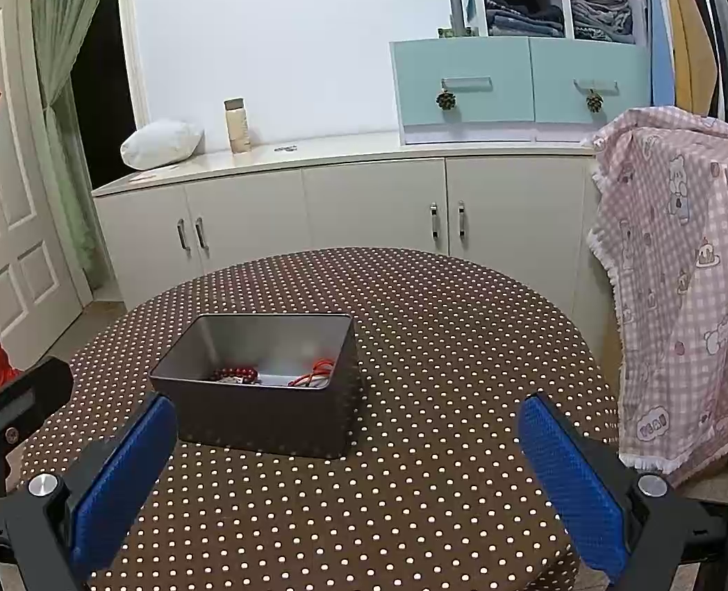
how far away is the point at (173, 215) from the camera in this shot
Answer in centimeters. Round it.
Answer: 120 centimeters
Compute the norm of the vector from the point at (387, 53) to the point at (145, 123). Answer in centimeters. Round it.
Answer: 105 centimeters
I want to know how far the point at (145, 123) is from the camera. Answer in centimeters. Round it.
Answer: 155 centimeters
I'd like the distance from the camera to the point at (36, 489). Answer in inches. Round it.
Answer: 2 inches
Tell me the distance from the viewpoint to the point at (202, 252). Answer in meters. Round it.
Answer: 1.24 meters
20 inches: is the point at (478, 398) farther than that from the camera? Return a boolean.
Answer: false
